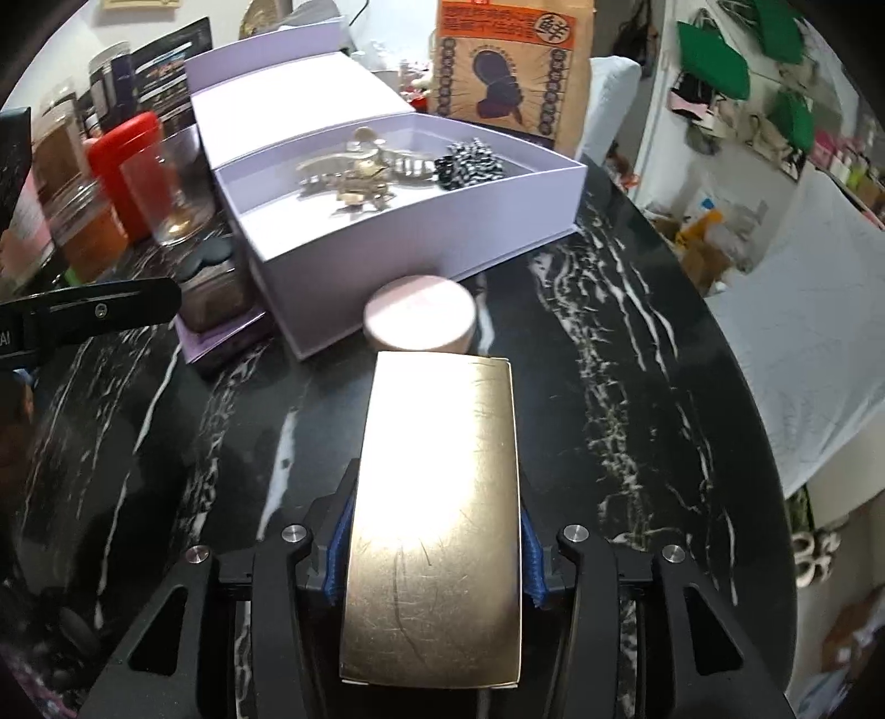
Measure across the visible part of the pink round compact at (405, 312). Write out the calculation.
Real size ≈ 5.0 cm
Edges: (364, 311), (476, 316)
Apparent size = sqrt((476 - 364)^2 + (316 - 311)^2) = 112 px
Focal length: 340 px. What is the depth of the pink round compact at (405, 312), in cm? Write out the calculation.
Distance from the camera = focal length * real size / apparent size = 340 * 5.0 / 112 = 15.2 cm
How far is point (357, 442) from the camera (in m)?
0.136
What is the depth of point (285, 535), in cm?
7.5
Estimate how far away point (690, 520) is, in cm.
11.0
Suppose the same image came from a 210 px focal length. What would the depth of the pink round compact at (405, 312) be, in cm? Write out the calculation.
Distance from the camera = focal length * real size / apparent size = 210 * 5.0 / 112 = 9.4 cm
